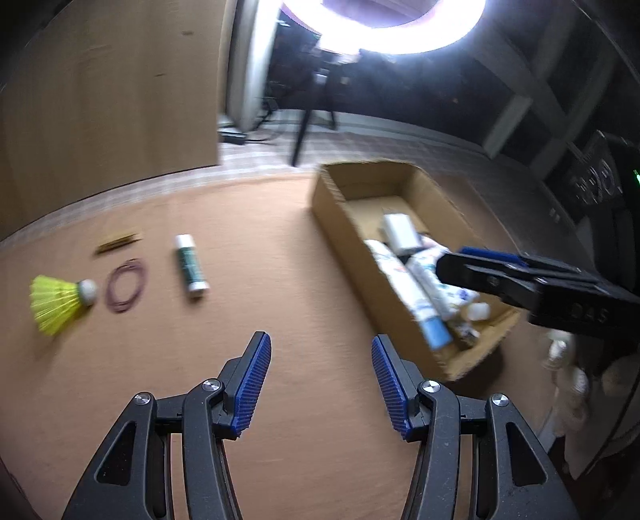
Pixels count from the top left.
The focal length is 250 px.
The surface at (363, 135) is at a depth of 19.0in.
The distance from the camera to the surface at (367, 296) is 9.4in.
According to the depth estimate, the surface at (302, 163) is 14.4in from the camera.
